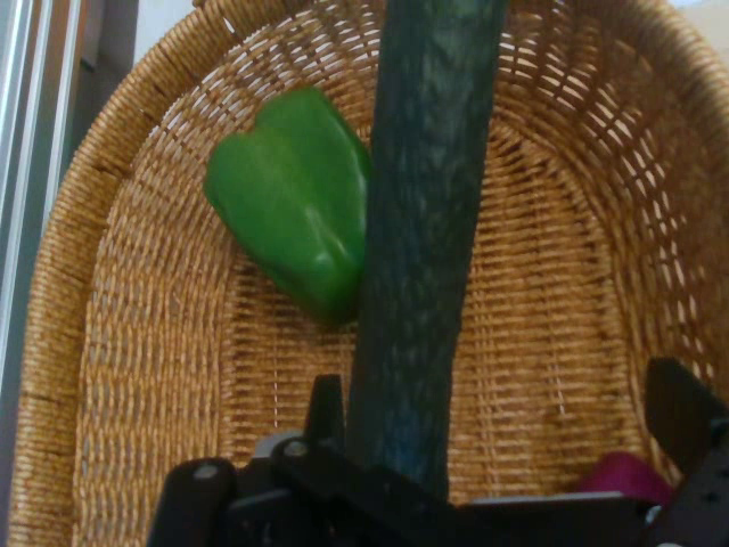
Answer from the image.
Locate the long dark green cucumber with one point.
[428, 218]
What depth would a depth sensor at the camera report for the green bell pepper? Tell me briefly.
It's 25.0 centimeters away.
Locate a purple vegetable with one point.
[623, 472]
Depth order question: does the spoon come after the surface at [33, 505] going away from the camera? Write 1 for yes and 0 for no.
I can't tell, because I don't see any spoon.
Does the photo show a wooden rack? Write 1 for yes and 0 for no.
0
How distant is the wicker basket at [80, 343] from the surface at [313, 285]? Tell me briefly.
~10.8 centimeters
